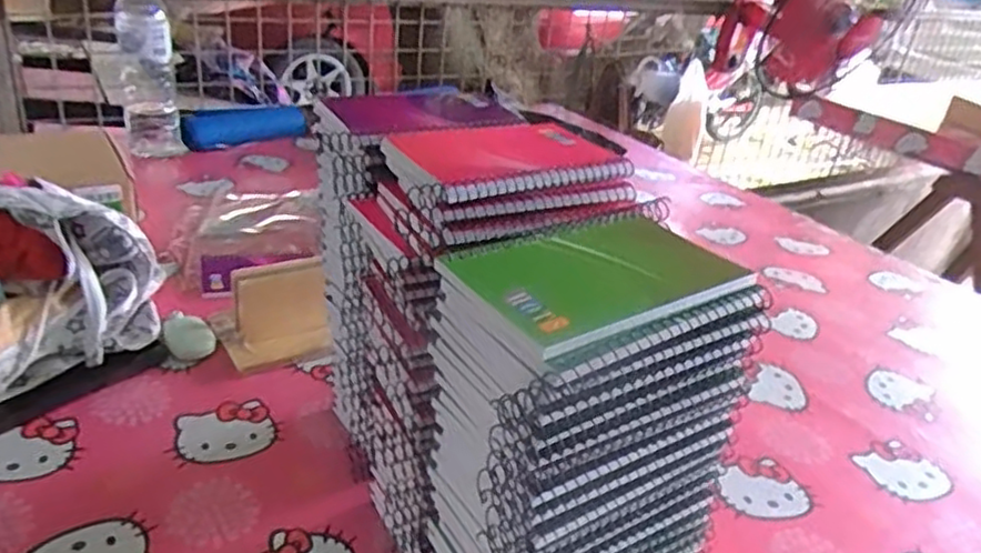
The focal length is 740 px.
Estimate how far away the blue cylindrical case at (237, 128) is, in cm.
131.9
